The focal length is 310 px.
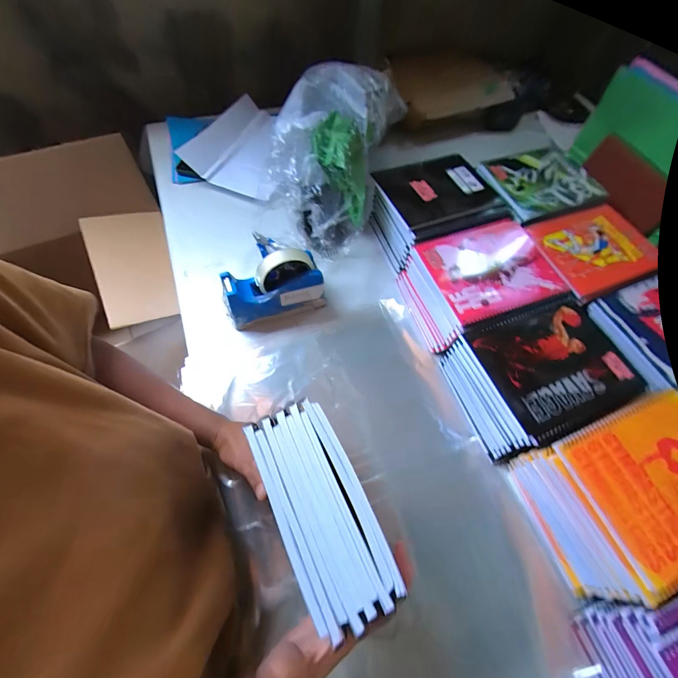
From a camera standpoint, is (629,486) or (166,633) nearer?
(166,633)

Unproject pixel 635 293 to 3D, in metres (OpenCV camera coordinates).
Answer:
(0.455, -0.070, 0.476)

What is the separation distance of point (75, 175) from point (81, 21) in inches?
11.37

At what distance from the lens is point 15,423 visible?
167mm

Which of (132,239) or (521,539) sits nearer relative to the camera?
(521,539)

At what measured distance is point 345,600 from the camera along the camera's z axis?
20.9cm

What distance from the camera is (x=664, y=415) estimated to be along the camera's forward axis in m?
0.385

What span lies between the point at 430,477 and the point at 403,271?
340 millimetres

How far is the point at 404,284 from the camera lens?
561 millimetres

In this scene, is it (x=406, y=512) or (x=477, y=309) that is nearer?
(x=477, y=309)

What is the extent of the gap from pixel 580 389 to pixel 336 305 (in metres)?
0.369

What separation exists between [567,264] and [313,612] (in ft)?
1.850

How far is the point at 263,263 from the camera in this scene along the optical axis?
45.1cm

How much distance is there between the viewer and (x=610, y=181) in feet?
2.169

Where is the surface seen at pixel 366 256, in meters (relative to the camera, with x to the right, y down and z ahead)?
(0.053, -0.160, 0.601)

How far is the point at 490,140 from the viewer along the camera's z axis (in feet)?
2.756

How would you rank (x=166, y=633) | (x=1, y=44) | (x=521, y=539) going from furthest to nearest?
(x=1, y=44), (x=521, y=539), (x=166, y=633)

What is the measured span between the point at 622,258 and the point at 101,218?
3.382ft

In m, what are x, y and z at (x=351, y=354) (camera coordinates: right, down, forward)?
(0.021, 0.026, 0.508)

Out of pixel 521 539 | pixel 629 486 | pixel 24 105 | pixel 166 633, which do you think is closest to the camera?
pixel 166 633

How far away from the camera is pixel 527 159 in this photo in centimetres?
60.7

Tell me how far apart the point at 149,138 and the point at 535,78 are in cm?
99.3

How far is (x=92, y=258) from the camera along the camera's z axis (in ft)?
2.301
